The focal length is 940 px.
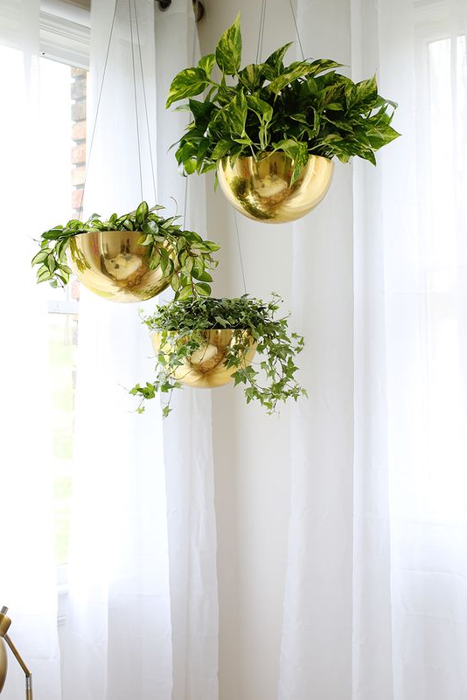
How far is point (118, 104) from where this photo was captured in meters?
2.80

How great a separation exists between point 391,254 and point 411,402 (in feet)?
1.33

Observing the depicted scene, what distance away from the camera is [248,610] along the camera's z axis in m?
3.07

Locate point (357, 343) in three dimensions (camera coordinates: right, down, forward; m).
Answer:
(0.34, -0.02, 2.64)

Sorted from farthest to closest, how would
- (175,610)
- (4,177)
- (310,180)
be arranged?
(175,610) → (4,177) → (310,180)

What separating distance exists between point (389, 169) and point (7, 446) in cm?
127

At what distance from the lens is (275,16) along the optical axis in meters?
3.00

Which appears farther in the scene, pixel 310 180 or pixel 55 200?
pixel 55 200

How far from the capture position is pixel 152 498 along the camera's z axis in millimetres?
2785

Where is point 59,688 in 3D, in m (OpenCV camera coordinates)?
(-0.45, 0.88, 2.45)

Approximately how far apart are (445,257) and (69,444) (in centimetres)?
120

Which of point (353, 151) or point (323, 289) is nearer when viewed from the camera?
point (353, 151)

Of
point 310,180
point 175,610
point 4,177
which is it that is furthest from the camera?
point 175,610

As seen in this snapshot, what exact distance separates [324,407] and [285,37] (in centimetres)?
117

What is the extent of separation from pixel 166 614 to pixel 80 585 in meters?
0.29

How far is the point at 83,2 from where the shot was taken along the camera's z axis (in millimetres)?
2845

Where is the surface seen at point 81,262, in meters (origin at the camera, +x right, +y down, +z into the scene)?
(-0.31, -0.18, 1.94)

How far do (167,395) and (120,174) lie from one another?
2.26 ft

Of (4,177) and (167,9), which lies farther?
(167,9)

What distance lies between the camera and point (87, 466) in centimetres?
266

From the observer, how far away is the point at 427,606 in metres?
2.53

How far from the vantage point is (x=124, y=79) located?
282cm

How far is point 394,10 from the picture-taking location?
8.52 feet
